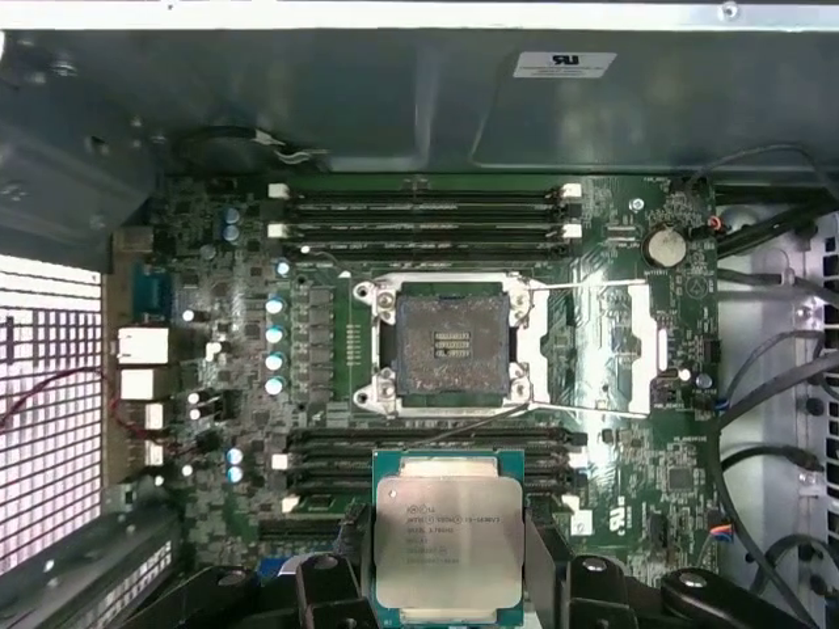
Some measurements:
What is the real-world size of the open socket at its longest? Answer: approximately 13.9 centimeters
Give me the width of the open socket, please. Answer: approximately 7.0 centimeters
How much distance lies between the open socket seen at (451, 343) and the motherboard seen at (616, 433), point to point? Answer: approximately 10.0 centimeters
